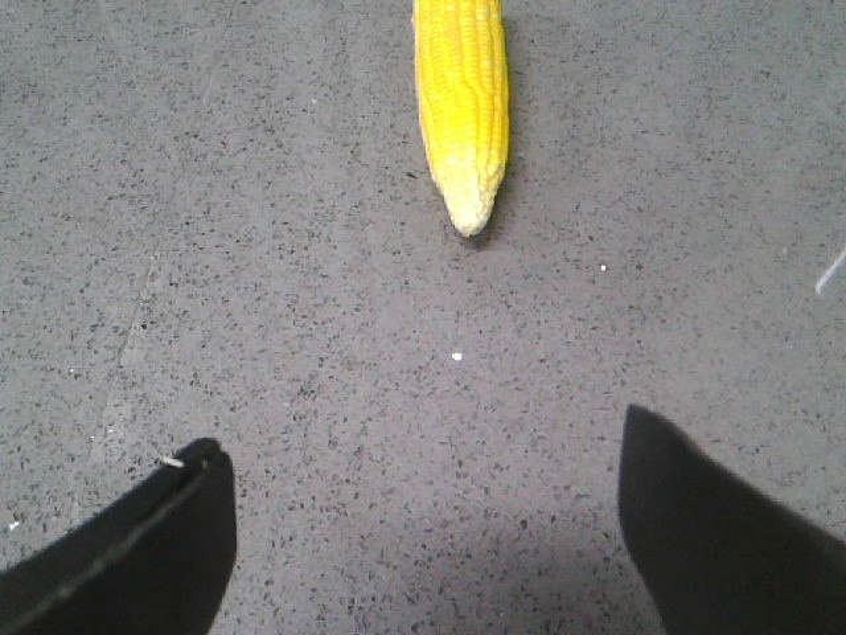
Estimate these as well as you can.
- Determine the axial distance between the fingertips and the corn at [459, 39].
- about 269mm
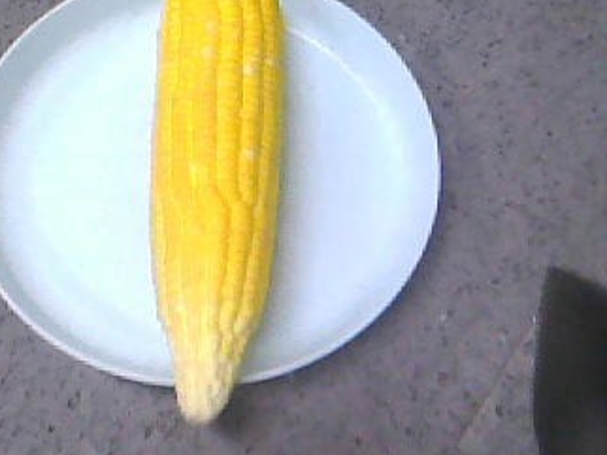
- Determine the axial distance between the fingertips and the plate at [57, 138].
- about 252mm
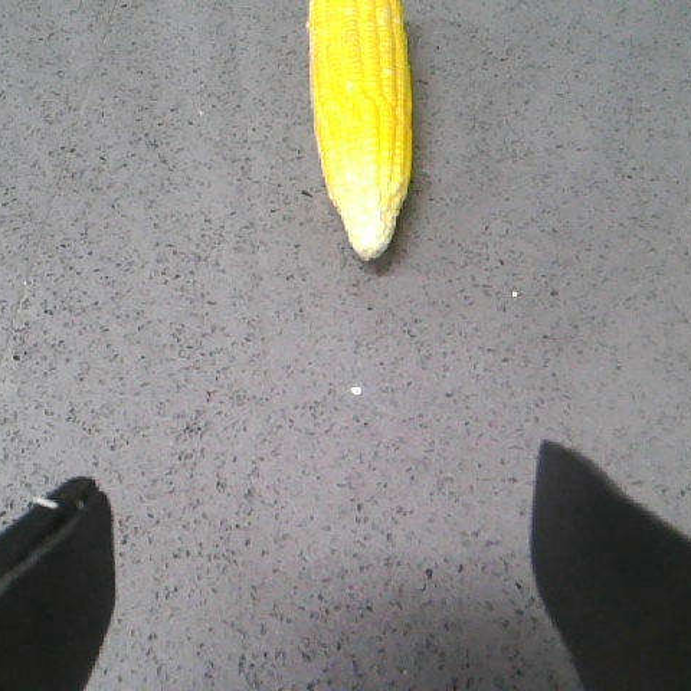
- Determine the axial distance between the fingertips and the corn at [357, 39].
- about 274mm
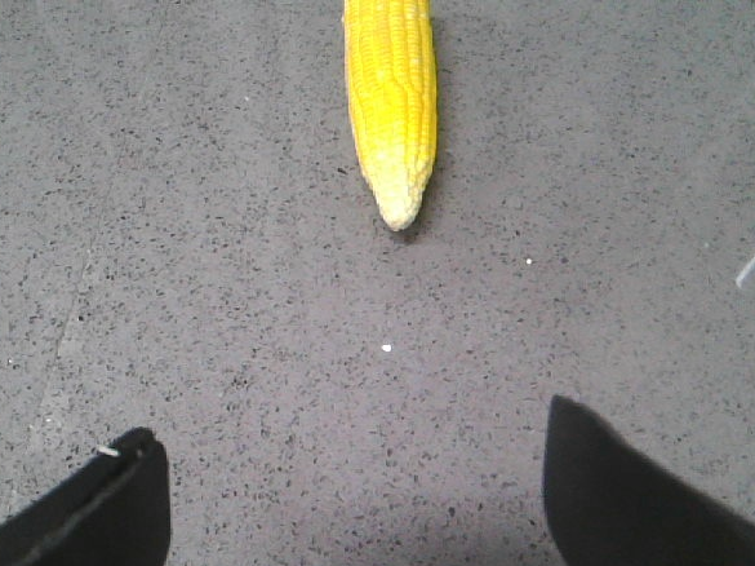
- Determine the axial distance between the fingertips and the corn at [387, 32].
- about 271mm
